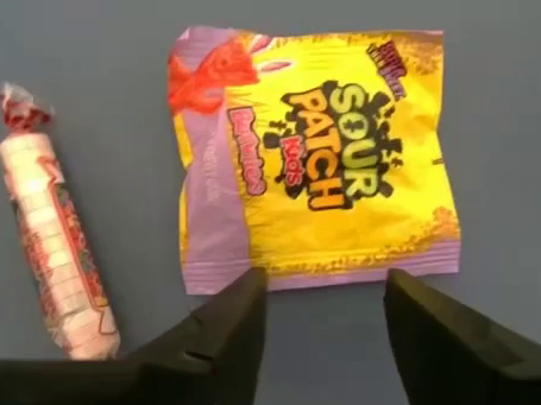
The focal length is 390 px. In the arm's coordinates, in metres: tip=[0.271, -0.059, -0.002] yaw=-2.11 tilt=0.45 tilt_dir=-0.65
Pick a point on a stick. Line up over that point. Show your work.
Stick: pixel (54, 242)
Going straight down, the gripper lands at: (329, 280)
Offset right in the picture ≈ -0.073 m
Offset up in the picture ≈ 0.010 m
Picture right, in the arm's axes = (cos(yaw), sin(yaw)) = (cos(-2.11), sin(-2.11)) = (-0.513, -0.858)
Picture up, in the arm's axes = (-sin(yaw), cos(yaw)) = (0.858, -0.513)
Move = offset right * picture right + offset up * picture up = -0.073 * (-0.513, -0.858) + 0.010 * (0.858, -0.513) = (0.046, 0.058) m
Goal = tip + move = (0.271, -0.059) + (0.046, 0.058) = (0.317, -0.001) m
Length of the move = sqrt(0.046^2 + 0.058^2) = 0.074 m
Lined up already (within 0.02 m)? 0.074 >= 0.02, so no
